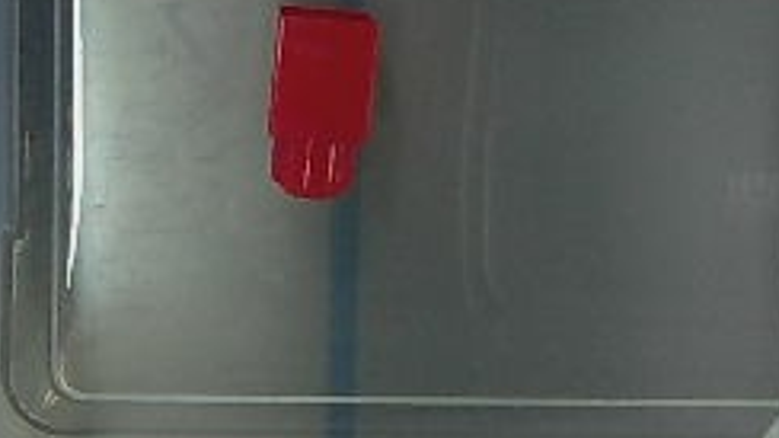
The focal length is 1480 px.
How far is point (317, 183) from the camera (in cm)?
45.3
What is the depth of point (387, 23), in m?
0.480
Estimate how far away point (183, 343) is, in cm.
49.1
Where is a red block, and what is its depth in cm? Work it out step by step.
Pixel: (324, 78)
Endpoints: (313, 195), (330, 10)
Apparent span = √((330 − 313)² + (195 − 10)²) = 186 px
Real span ≈ 5.7 cm
Distance = focal length × real span / apparent span = 1480 × 5.7 / 186 = 45.4 cm
